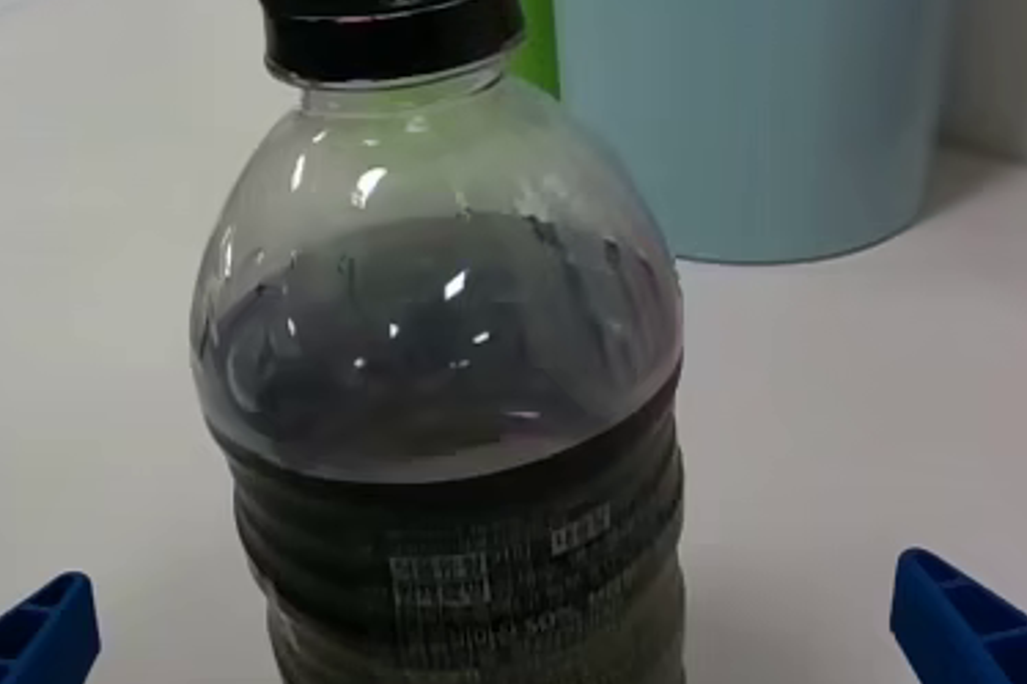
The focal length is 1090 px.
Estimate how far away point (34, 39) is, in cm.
76.1
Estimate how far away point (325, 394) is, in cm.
12.7
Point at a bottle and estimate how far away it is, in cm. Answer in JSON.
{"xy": [437, 374], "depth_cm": 12.5}
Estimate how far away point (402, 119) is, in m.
0.126
